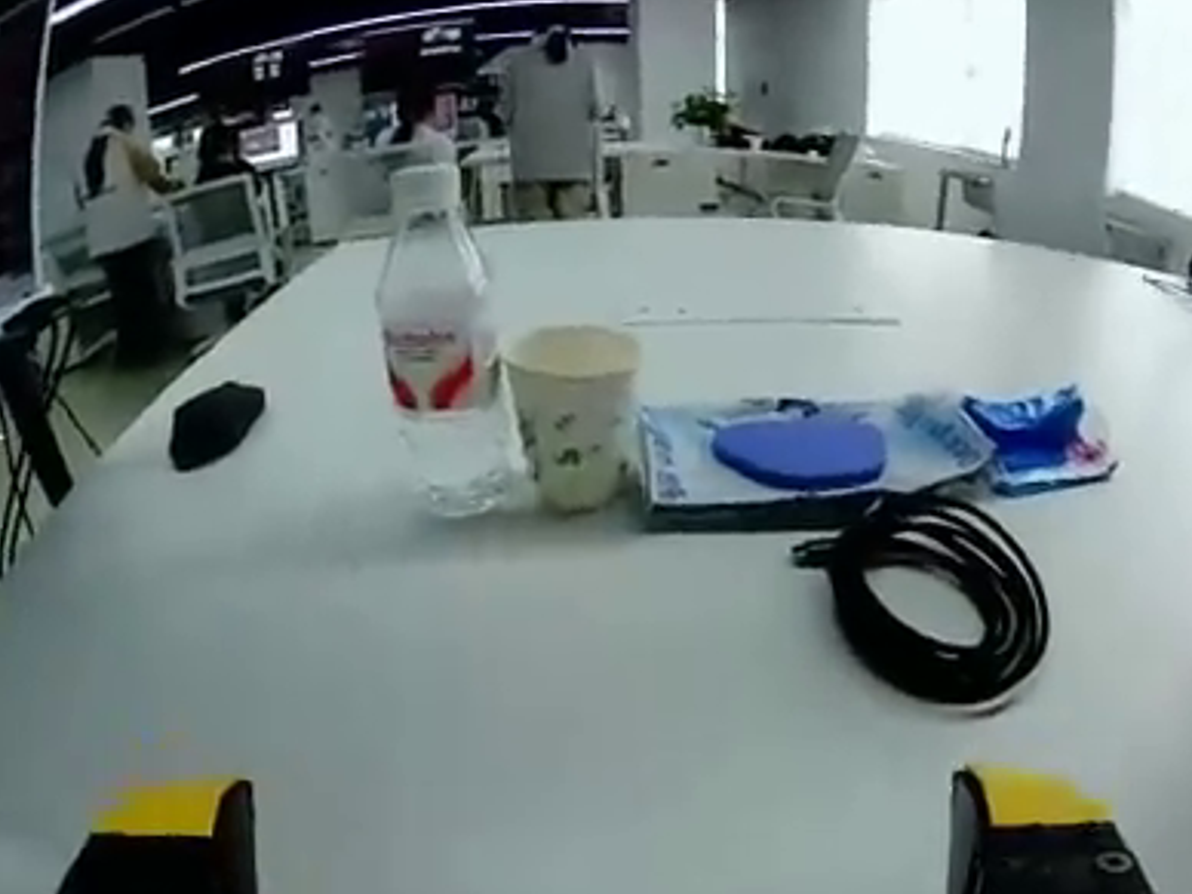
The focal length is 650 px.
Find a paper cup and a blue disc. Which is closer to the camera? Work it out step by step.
Paper cup: pixel (572, 373), depth ≈ 31.1 cm
Blue disc: pixel (806, 456), depth ≈ 35.4 cm
Compare the depths: 31.1 < 35.4
Closer to the camera: paper cup
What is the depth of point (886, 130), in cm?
374.0
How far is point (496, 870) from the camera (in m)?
0.176
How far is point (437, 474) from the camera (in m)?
0.319
